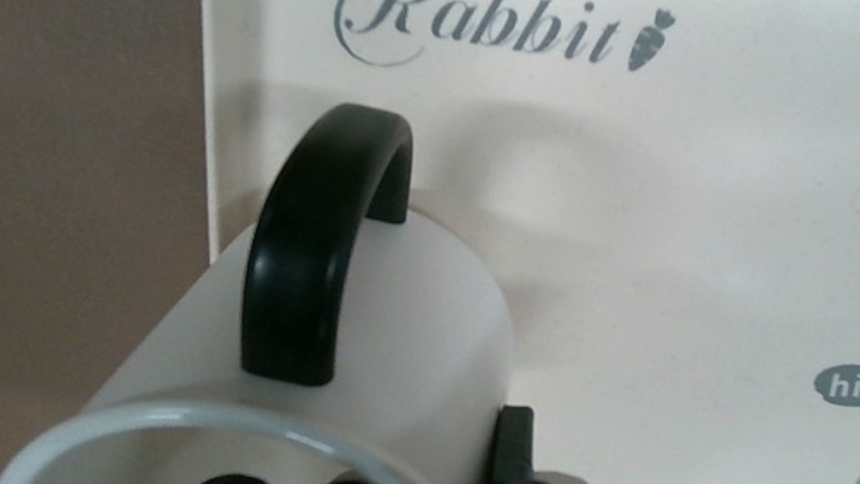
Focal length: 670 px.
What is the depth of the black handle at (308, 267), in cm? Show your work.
True size ≈ 4.9 cm
Edge pixels: (259, 374), (381, 109)
Size in pixels = √((381 − 259)² + (374 − 109)²) = 292 px
Distance = focal length × true size ÷ size in pixels = 670 × 4.9 ÷ 292 = 11.2 cm
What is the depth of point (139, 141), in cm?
18.8
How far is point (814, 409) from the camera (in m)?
0.22
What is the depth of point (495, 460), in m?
0.14
